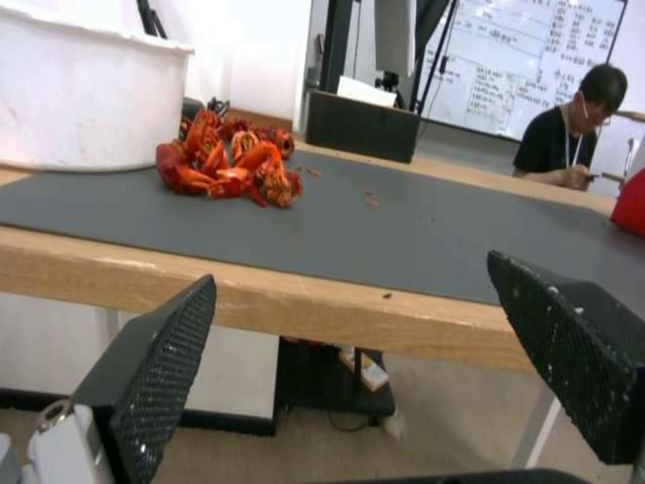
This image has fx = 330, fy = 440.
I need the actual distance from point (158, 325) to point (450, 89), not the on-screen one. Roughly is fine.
Looks like 287 centimeters.

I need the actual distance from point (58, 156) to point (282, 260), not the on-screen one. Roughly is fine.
Looks like 19 centimeters.

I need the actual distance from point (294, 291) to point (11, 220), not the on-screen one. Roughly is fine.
Looks like 16 centimeters.

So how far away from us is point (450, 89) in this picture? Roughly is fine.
That's 258 centimeters.

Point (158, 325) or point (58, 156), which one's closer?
Point (158, 325), it seems.

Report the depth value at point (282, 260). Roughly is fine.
I'd say 21 centimeters.

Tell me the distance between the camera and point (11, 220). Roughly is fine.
Around 18 centimeters.

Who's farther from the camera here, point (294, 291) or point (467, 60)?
Point (467, 60) is deeper.

